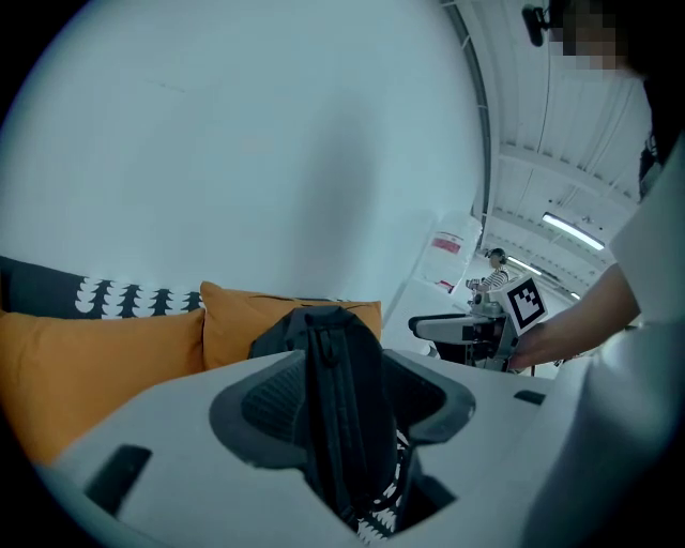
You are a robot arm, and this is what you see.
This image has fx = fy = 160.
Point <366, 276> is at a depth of 720 mm.
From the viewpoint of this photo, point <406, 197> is 678 mm away.
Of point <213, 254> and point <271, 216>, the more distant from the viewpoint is point <271, 216>.
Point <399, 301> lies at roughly 987 mm from the camera.
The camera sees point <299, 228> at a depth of 414 mm.
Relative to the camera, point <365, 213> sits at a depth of 555 mm.
